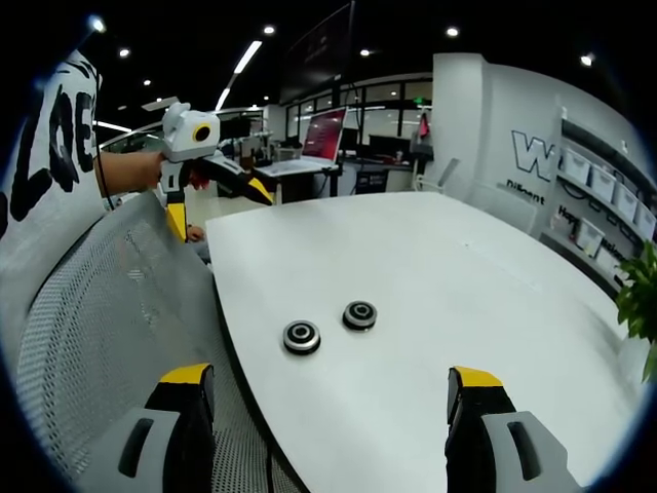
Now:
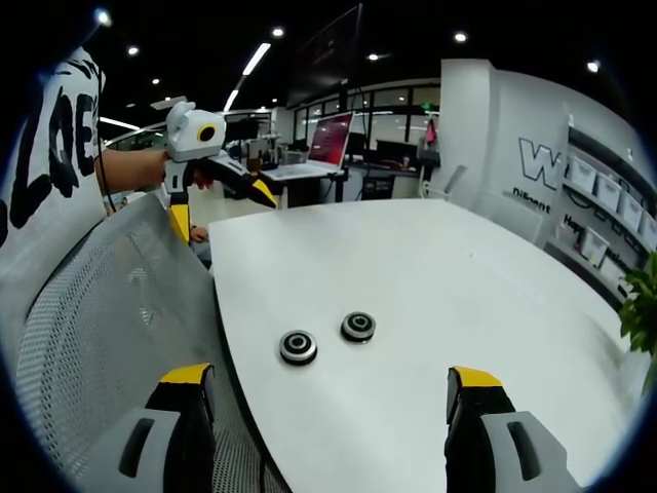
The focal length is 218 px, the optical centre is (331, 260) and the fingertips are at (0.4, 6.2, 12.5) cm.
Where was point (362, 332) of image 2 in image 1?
[364, 320]
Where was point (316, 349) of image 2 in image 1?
[319, 339]
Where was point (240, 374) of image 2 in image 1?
[244, 365]
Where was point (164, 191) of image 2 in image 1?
[161, 191]
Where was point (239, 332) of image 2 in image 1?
[241, 324]
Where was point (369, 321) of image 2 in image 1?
[370, 310]
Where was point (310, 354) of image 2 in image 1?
[313, 343]
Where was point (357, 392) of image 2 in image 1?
[361, 380]
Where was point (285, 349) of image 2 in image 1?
[289, 339]
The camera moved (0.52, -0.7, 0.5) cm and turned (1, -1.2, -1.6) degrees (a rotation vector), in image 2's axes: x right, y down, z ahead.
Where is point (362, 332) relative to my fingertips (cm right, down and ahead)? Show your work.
In image 1: (364, 320)
Lens distortion: small
Without the rotation = (364, 320) rotated by (-1, 1.2, 1.6) degrees = (367, 325)
Parallax in y = 325 - 332 = -7 px, too small to triangulate
Depth by eye ≈ 24.9 cm
Right of the camera ≈ 3.8 cm
Down from the camera ≈ 8.6 cm
Offset = (right, down, depth) - fingertips = (3.8, 8.6, 24.9) - (0.4, 6.2, 12.5) = (3.4, 2.4, 12.4) cm
If I closed now, would that point be between the fingertips? no
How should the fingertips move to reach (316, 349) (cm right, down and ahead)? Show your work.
In image 1: (319, 339)
Lens distortion: small
Without the rotation = (319, 339) rotated by (-1, 1.2, 1.6) degrees = (321, 343)
Parallax in y = 343 - 349 = -6 px, too small to triangulate
Depth by eye ≈ 23.3 cm
Right of the camera ≈ -1.7 cm
Down from the camera ≈ 10.2 cm
Offset = (right, down, depth) - fingertips = (-1.7, 10.2, 23.3) - (0.4, 6.2, 12.5) = (-2.1, 4.0, 10.8) cm
If I closed now, would that point be between the fingertips? no
